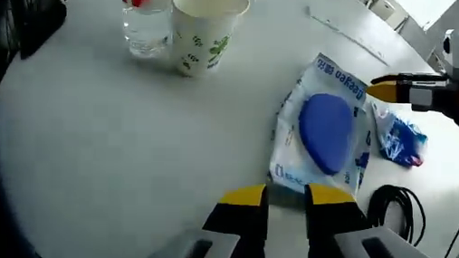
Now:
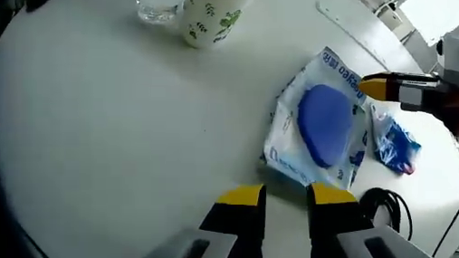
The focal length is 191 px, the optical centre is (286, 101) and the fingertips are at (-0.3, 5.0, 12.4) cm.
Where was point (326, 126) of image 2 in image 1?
[328, 133]
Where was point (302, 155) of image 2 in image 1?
[307, 166]
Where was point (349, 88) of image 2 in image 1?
[347, 91]
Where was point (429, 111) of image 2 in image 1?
[439, 110]
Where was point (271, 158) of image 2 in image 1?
[276, 175]
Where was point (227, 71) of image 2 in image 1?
[224, 95]
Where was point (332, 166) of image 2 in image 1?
[338, 171]
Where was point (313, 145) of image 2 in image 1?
[317, 154]
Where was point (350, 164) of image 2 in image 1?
[356, 166]
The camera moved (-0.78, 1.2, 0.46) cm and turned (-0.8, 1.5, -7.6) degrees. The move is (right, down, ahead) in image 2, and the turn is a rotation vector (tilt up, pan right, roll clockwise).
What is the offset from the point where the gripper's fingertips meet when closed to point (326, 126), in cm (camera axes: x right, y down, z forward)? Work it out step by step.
Match in image 1: (328, 133)
Lens distortion: small
With the camera's turn undone = (328, 133) rotated by (0.8, -1.5, 7.6) degrees = (318, 135)
Shift in y = 135 - 126 = 9 px, too small to triangulate
Estimated depth ≈ 20.4 cm
Right of the camera = (x - centre x) × depth / focal length = (326 - 286) × 20.4 / 191 = 4.3 cm
Down from the camera = (y - centre y) × depth / focal length = (126 - 101) × 20.4 / 191 = 2.7 cm
From the fingertips = (right, down, depth) - fingertips = (4.3, 2.7, 20.4) - (-0.3, 5.0, 12.4) = (4.6, -2.3, 8.0) cm
If I closed now, would that point be between the fingertips? no
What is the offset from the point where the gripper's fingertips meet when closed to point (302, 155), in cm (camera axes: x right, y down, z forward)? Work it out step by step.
Match in image 1: (307, 166)
Lens distortion: too large to triangulate
Estimated depth ≈ 17.2 cm
Right of the camera = (x - centre x) × depth / focal length = (302 - 286) × 17.2 / 191 = 1.4 cm
Down from the camera = (y - centre y) × depth / focal length = (155 - 101) × 17.2 / 191 = 4.9 cm
From the fingertips = (right, down, depth) - fingertips = (1.4, 4.9, 17.2) - (-0.3, 5.0, 12.4) = (1.7, -0.1, 4.8) cm
If I closed now, would that point be between the fingertips? no
